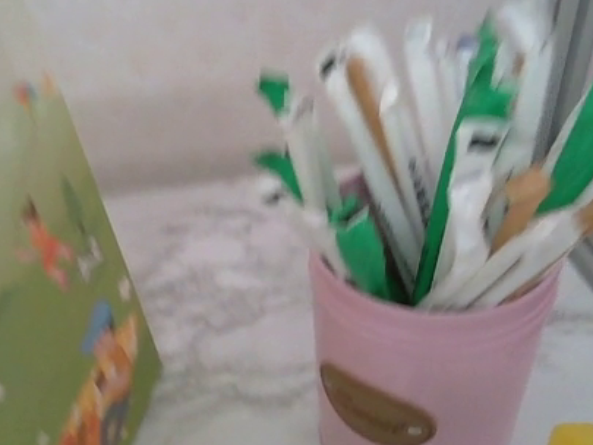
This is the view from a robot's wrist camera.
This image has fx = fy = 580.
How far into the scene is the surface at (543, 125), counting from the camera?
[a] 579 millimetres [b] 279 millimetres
a
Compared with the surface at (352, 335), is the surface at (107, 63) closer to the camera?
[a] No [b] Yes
a
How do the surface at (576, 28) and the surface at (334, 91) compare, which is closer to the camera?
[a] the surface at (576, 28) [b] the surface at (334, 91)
b
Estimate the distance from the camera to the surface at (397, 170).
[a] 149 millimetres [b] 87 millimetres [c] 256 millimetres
c
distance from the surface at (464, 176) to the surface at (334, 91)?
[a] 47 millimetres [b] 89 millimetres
b
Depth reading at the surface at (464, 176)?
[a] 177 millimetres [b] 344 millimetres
a
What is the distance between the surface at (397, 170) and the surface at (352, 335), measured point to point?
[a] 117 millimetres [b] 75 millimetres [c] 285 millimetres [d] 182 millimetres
b
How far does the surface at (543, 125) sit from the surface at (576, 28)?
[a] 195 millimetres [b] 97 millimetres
b
